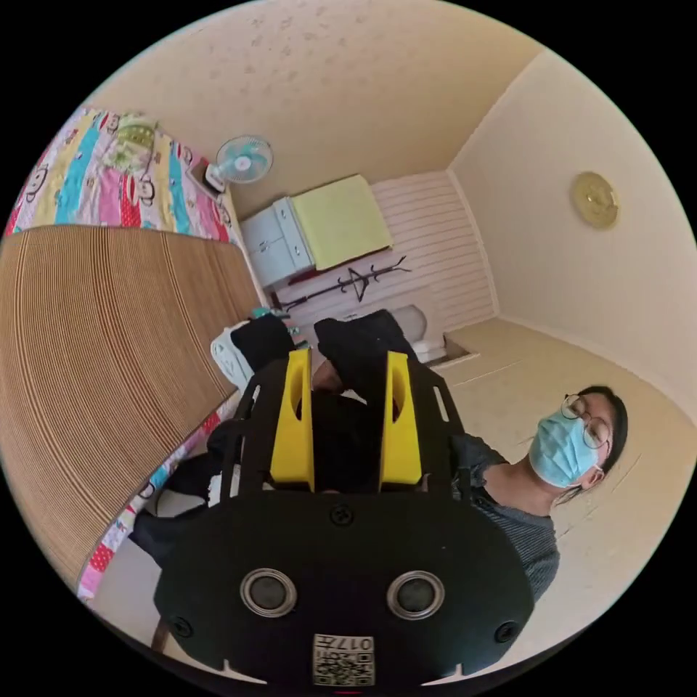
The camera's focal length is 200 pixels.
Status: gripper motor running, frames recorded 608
Between the cabinet at (276, 243) and pixel (298, 236), how far is it (m)? Leave out the unit. 0.3
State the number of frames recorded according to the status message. 608 frames
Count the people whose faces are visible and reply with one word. one
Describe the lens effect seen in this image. circular fisheye distortion with black corners
Which one is closer up, the cabinet at (276, 243) or pixel (178, 295)? pixel (178, 295)
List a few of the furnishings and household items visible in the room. bed, electric fan, white cabinet, coat rack
From the camera's point of view, is pixel (377, 273) more than 1 m away? Return a boolean. True
Quick one: depth of pixel (237, 378) (m)? Leave out the unit. 1.0
